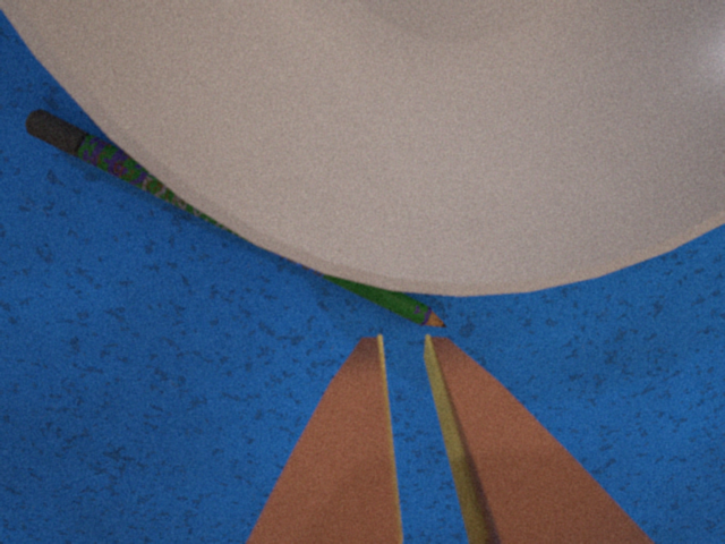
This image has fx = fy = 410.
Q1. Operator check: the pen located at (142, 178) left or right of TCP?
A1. The answer is left.

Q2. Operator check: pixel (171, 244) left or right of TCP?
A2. The answer is left.

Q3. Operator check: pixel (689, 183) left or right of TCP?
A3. The answer is right.

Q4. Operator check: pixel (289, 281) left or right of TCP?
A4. The answer is left.

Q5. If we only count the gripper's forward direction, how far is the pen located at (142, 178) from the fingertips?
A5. Around 4 cm forward.

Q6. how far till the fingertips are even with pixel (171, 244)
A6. 5 cm along the approach axis.

